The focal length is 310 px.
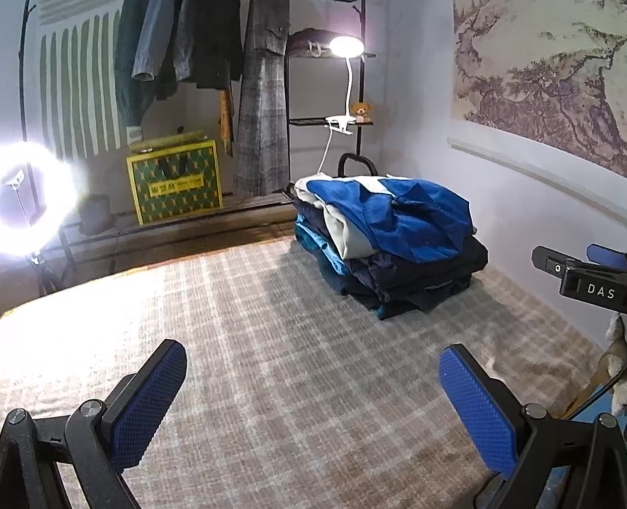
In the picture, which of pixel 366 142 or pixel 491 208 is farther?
pixel 366 142

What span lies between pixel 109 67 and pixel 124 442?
116.0 cm

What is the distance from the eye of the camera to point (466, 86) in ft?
3.467

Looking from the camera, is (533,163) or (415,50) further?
(415,50)

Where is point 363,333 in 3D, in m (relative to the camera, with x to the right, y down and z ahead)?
(0.080, 0.125, 0.468)

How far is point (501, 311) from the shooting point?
509 mm

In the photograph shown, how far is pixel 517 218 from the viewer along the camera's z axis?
0.994 meters

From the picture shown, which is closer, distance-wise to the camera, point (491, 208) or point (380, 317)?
point (380, 317)

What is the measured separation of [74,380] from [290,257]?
49.7 cm

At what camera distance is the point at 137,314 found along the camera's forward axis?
0.478 m

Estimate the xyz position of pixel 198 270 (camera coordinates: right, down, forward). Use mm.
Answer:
(-242, 34, 608)

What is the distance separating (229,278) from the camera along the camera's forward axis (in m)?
0.588

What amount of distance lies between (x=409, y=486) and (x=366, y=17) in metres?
1.908

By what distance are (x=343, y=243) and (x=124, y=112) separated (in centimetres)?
75.7

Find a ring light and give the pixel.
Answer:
(24, 197)

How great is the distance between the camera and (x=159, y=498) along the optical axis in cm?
21.8

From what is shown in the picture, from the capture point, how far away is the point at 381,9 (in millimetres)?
1288

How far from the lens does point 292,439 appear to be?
30.8 cm
